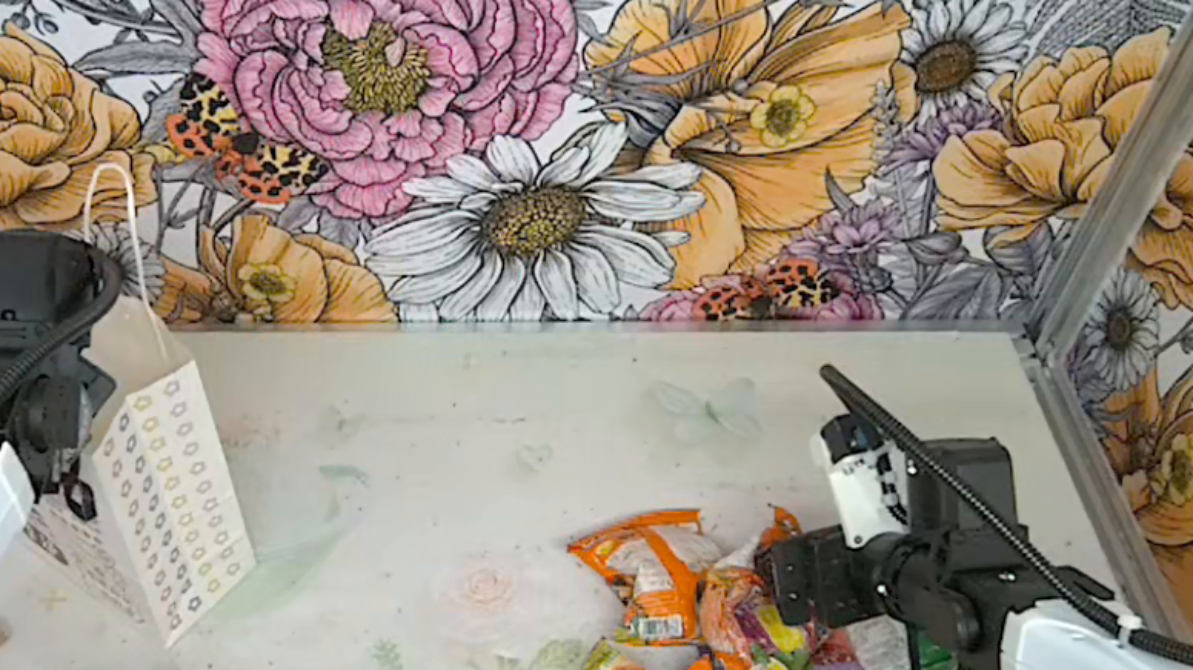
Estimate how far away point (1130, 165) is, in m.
1.095
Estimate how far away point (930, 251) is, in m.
1.208
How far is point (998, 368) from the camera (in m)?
1.234
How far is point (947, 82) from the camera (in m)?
1.054
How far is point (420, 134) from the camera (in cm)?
109.0
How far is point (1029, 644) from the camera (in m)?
0.629
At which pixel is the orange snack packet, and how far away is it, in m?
(658, 563), 0.980 m
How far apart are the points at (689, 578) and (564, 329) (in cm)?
39.9
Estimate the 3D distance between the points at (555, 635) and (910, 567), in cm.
32.8
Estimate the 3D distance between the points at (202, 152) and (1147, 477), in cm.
95.8
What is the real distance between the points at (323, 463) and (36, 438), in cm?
56.3
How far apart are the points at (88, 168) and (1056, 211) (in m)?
0.959
